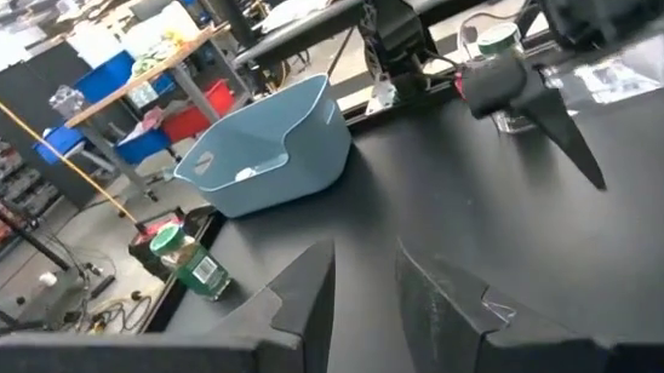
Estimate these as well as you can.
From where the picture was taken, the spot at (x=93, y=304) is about 283.9 centimeters away.
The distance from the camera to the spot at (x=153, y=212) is 361.2 centimeters.
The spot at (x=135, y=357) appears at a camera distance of 3.5 centimeters.
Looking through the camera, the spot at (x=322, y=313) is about 7.9 centimeters away.
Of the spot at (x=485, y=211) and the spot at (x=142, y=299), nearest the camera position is the spot at (x=485, y=211).
